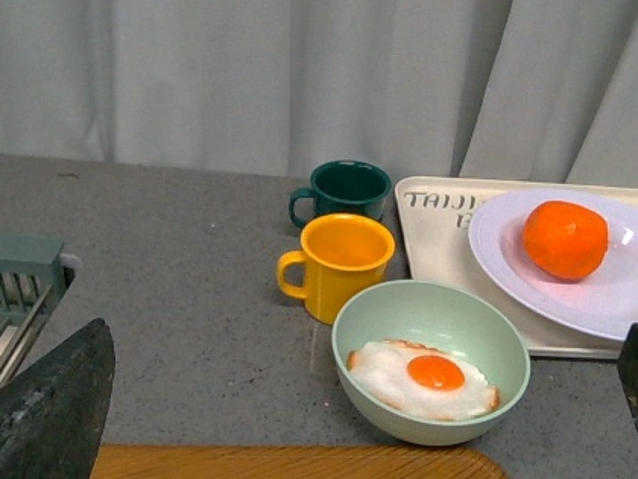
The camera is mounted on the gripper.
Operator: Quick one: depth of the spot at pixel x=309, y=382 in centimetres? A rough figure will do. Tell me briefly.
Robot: It's roughly 45 cm from the lens.
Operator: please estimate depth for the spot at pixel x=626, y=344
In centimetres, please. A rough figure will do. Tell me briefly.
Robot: Its depth is about 10 cm.
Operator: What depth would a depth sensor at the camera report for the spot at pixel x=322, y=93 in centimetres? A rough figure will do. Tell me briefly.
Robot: I'd estimate 66 cm.
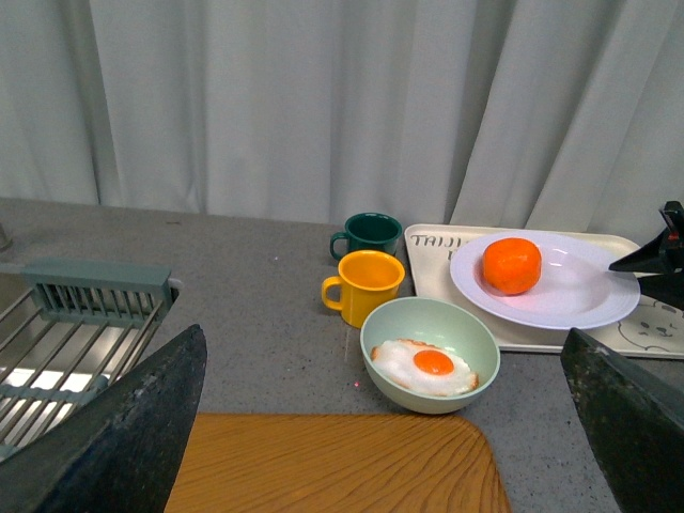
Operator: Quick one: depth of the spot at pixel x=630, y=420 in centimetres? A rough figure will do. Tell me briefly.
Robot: It's roughly 8 cm from the lens.
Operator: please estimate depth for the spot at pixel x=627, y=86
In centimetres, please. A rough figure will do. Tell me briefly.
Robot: Its depth is about 55 cm.
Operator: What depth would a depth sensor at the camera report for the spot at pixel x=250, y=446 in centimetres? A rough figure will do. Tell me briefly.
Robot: I'd estimate 36 cm.
